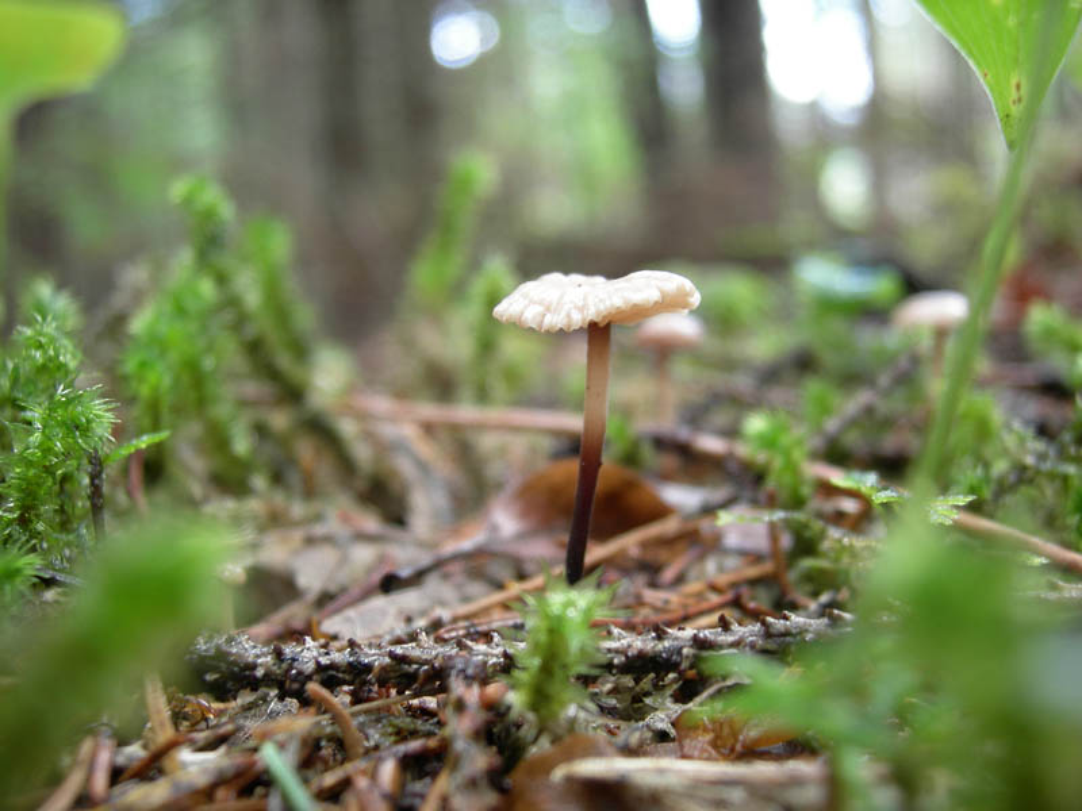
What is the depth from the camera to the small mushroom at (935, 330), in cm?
28.8
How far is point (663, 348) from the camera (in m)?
0.26
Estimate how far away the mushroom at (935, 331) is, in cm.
28.8
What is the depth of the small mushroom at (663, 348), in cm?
27.0
